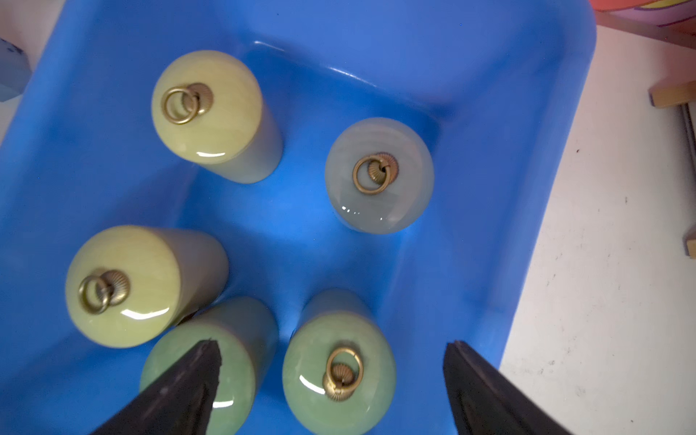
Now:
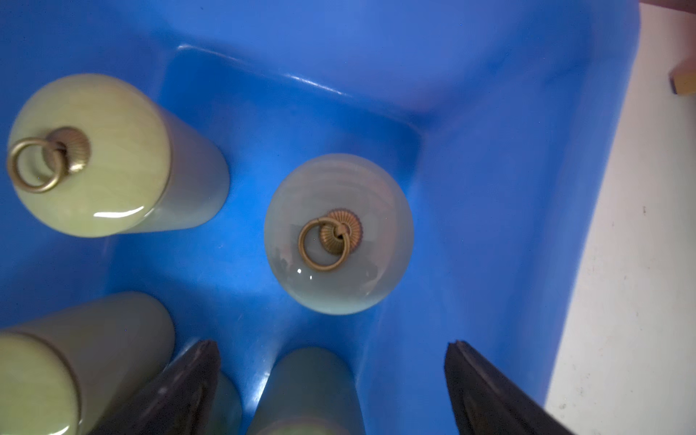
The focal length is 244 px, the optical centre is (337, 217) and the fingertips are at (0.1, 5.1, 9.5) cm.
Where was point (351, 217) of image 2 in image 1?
[391, 158]
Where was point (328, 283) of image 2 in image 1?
[372, 204]
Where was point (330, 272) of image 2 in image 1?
[374, 196]
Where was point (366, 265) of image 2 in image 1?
[399, 194]
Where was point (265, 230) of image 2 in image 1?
[326, 167]
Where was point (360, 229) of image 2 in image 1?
[397, 167]
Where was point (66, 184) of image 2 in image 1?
[194, 122]
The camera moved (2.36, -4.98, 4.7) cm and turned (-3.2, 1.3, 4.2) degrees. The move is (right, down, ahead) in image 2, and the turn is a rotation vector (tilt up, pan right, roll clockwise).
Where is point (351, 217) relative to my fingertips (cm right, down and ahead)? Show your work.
Same point in image 1: (391, 158)
Lens distortion: small
Corrected for the turn = (391, 158) rotated by (3.2, -1.3, -4.2) degrees = (381, 140)
Disparity in y = 140 - 217 = -77 px
Pixels from centre = 140 - 217 = -77 px
Depth = (focal length · move down - pixels from centre · move ahead) / disparity = (244 · (-4.98) - (-77) · 4.7) / (-77) = (-1215.12 - (-361.9)) / (-77) = -853.22 / (-77) = 11.1 cm
Right of the camera = (x - centre x) · depth / focal length = (351 - 337) · 11.1 / 244 = 0.6 cm
Down from the camera = (y - centre y) · depth / focal length = (217 - 217) · 11.1 / 244 = 0.0 cm
Offset = (right, down, depth) - fingertips = (0.6, 0.0, 11.1) - (0.1, 5.1, 9.5) = (0.5, -5.1, 1.6) cm
If I closed now, would that point be between the fingertips? no
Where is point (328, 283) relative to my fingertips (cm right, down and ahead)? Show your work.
Same point in image 1: (372, 204)
Lens distortion: small
Corrected for the turn = (372, 204) rotated by (3.2, -1.3, -4.2) degrees = (365, 188)
Disparity in y = 188 - 283 = -95 px
Pixels from centre = 188 - 217 = -29 px
Depth = (focal length · move down - pixels from centre · move ahead) / disparity = (244 · (-4.98) - (-29) · 4.7) / (-95) = (-1215.12 - (-136.3)) / (-95) = -1078.82 / (-95) = 11.4 cm
Right of the camera ≈ -0.4 cm
Down from the camera ≈ 2.9 cm
Offset = (right, down, depth) - fingertips = (-0.4, 2.9, 11.4) - (0.1, 5.1, 9.5) = (-0.5, -2.2, 1.9) cm
If I closed now, would that point be between the fingertips? no
